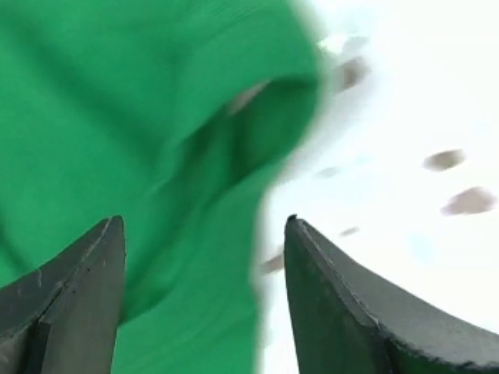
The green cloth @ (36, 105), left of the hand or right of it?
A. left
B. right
A
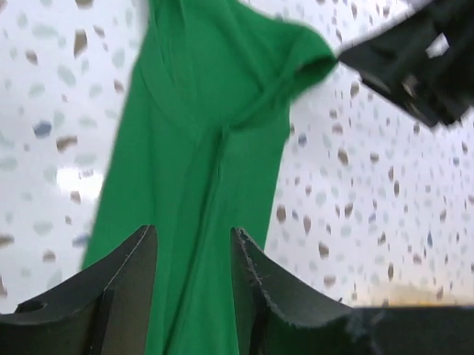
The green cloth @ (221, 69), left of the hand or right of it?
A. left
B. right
B
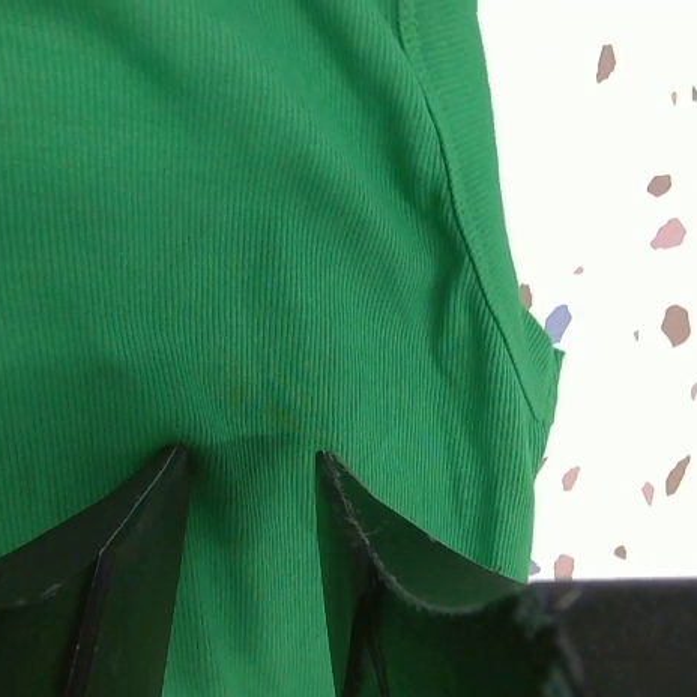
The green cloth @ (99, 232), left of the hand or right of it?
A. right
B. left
B
